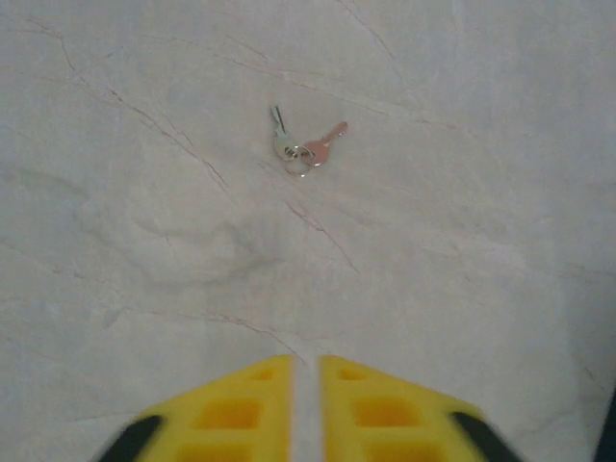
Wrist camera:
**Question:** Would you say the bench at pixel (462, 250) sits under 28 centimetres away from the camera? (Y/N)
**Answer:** Y

